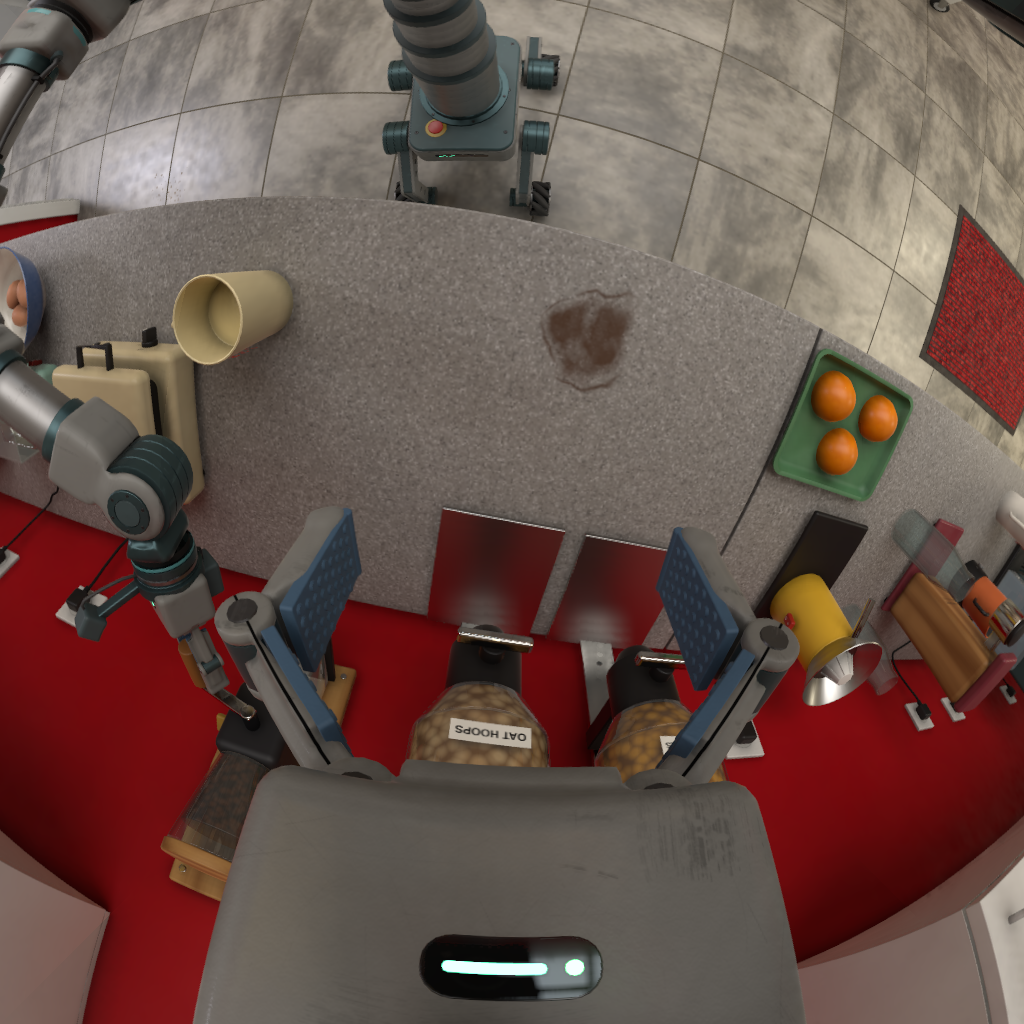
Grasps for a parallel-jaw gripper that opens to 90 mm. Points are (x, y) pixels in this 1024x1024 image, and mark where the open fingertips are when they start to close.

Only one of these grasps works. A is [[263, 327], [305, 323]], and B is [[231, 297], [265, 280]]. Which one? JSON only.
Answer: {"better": "B", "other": "finger_hits_object"}

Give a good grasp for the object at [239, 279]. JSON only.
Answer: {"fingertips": [[235, 304], [252, 263]]}

